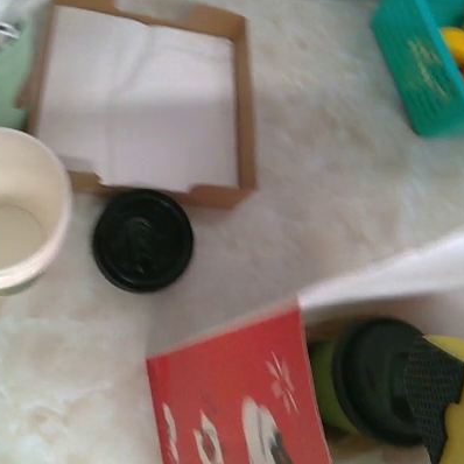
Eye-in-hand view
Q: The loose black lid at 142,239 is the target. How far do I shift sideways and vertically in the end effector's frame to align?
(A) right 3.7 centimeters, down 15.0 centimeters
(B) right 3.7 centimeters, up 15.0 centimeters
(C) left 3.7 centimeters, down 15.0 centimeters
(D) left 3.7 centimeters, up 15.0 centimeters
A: C
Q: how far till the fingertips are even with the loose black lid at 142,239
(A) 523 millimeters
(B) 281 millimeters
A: B
